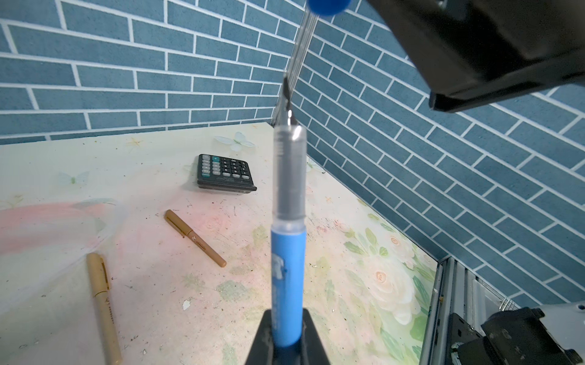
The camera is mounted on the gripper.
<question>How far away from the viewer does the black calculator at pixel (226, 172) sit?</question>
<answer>0.464 metres</answer>
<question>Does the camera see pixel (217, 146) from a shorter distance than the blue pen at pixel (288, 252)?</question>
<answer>no</answer>
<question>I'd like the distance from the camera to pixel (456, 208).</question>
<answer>0.558 metres</answer>
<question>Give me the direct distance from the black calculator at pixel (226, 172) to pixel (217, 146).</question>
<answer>0.136 metres</answer>
